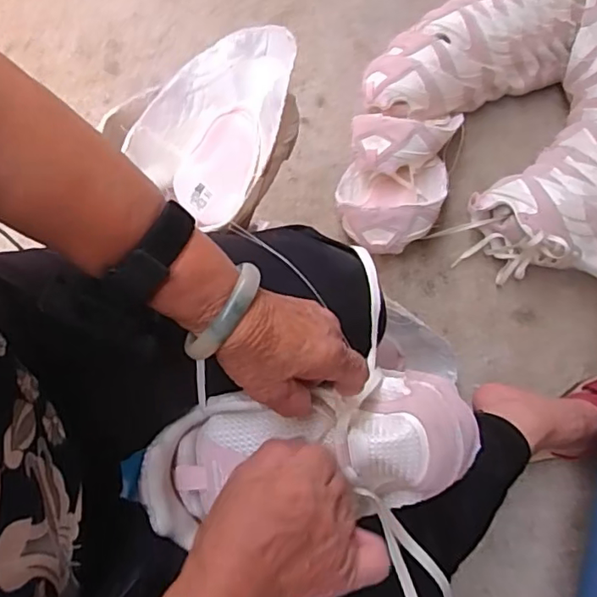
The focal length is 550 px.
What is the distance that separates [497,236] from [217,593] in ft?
2.167

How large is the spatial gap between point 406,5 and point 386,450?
0.860m

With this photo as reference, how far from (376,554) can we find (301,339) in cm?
13.4

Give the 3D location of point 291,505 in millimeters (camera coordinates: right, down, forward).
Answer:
(-5, 109, 310)

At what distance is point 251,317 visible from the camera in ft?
1.049

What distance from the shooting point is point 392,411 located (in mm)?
417

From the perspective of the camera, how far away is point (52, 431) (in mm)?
324

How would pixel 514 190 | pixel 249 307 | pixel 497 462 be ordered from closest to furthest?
pixel 249 307 → pixel 497 462 → pixel 514 190

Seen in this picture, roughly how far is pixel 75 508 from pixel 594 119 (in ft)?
2.766

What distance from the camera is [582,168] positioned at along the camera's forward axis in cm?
77.4

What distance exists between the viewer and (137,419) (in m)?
0.410

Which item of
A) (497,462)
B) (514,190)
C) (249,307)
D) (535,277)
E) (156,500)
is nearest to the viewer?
(249,307)

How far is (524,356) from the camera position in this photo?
823 millimetres

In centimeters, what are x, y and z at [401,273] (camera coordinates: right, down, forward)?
(15.5, -4.0, 84.5)

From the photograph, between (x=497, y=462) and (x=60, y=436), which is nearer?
(x=60, y=436)

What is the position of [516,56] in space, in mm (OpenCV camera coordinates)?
(336, -376, 834)

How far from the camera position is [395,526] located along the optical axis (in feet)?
1.424

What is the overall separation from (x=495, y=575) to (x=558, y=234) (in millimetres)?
453

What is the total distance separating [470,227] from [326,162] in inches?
9.63

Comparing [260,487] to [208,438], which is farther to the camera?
[208,438]

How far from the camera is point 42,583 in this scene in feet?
0.963

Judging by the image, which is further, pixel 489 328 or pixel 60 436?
pixel 489 328

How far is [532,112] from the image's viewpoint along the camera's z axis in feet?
3.117
